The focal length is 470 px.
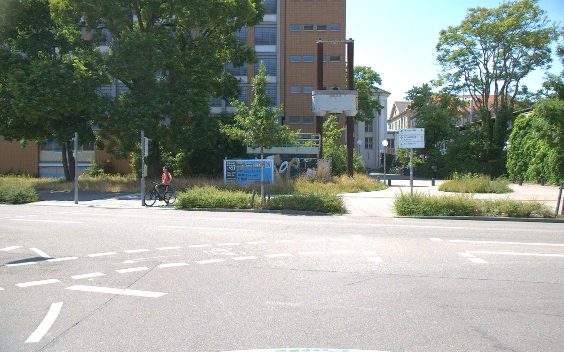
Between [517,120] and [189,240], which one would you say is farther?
[517,120]

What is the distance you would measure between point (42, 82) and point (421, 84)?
43094mm

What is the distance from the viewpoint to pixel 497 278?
23.9 ft

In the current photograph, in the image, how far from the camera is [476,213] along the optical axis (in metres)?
18.6

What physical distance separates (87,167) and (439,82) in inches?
1418

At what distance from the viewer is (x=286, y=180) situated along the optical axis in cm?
2940

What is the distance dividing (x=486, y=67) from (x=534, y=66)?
570cm

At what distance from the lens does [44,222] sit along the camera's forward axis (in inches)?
628

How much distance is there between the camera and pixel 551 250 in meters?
10.4

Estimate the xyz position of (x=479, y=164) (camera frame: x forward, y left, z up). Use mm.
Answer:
(48131, -19602, 868)

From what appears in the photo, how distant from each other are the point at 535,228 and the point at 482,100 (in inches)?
1507

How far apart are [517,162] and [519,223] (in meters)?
26.0

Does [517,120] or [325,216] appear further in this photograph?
[517,120]

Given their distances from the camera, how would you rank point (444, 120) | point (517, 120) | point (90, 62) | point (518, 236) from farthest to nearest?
point (444, 120) → point (517, 120) → point (90, 62) → point (518, 236)

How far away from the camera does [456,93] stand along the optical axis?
167 feet

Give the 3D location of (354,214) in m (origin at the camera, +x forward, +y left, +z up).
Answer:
(19.43, -2.78, -1.60)

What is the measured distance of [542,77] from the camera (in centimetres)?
1814

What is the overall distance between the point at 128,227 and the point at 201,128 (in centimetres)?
1901

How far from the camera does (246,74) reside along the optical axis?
58932mm

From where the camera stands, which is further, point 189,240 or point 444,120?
point 444,120

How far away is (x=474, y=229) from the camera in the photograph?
1442 centimetres

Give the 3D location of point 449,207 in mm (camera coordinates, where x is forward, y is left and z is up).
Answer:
(18433, -6323, -1286)

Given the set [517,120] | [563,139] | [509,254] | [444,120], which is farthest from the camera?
[444,120]
